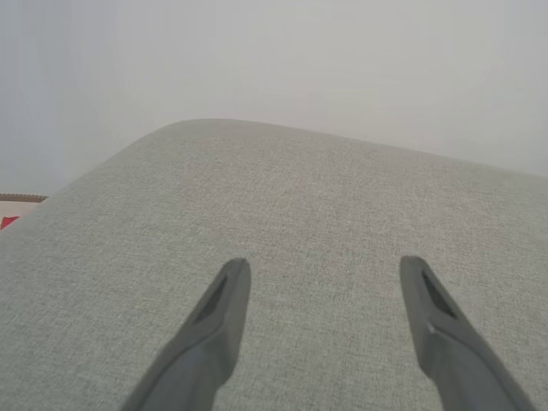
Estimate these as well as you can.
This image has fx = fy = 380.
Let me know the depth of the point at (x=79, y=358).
8.4 in
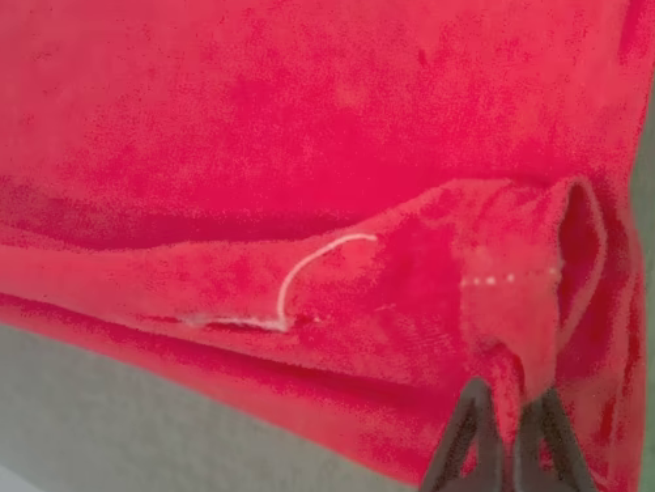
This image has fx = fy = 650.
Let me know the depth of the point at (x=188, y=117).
6.4 in
